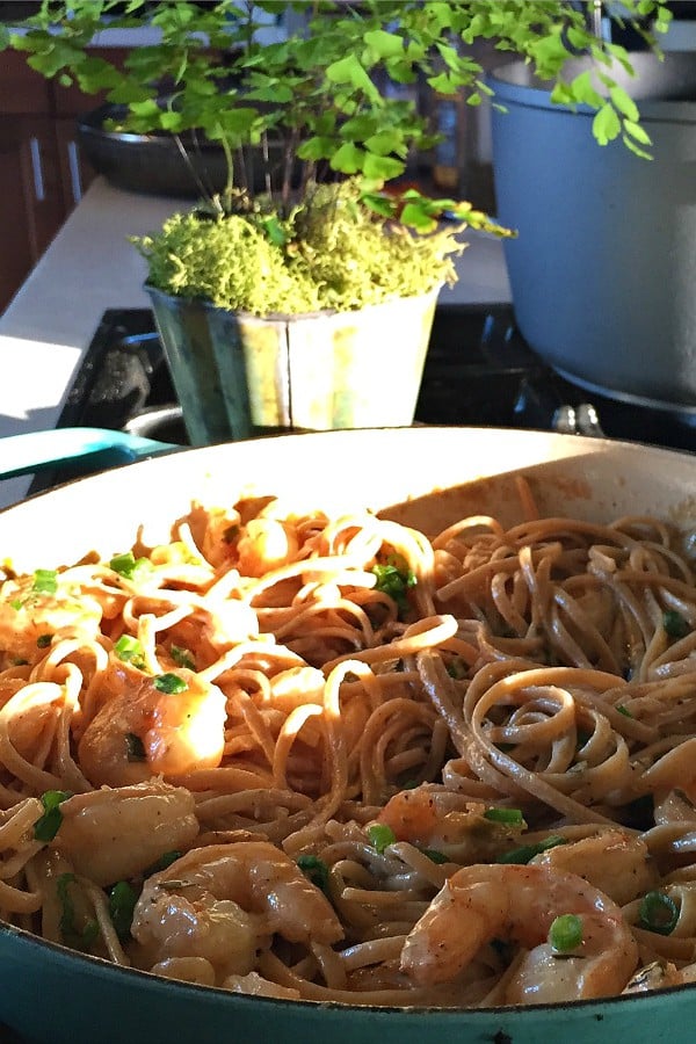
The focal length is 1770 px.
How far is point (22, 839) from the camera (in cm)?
53.1
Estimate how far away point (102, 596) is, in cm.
64.4
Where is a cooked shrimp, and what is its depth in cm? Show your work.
Position in the image: (522, 925)
Endpoints: (418, 922), (636, 948)
Apparent span = sqrt((636 - 418)^2 + (948 - 922)^2) = 220 px
True span: about 6.1 cm
Distance = focal length * true span / apparent span = 1770 * 6.1 / 220 = 49.1 cm
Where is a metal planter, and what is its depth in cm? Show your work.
Position in the image: (292, 365)
Endpoints: (169, 368), (422, 363)
Apparent span = sqrt((422 - 169)^2 + (368 - 363)^2) = 253 px
True span: about 10.0 cm
Distance = focal length * true span / apparent span = 1770 * 10.0 / 253 = 70.0 cm
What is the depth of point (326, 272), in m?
0.687
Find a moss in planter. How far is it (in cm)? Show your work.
Position in the image: (297, 256)
Endpoints: (146, 259), (459, 252)
Apparent span = sqrt((459 - 146)^2 + (259 - 252)^2) = 313 px
True span: about 12.2 cm
Distance = focal length * true span / apparent span = 1770 * 12.2 / 313 = 69.0 cm
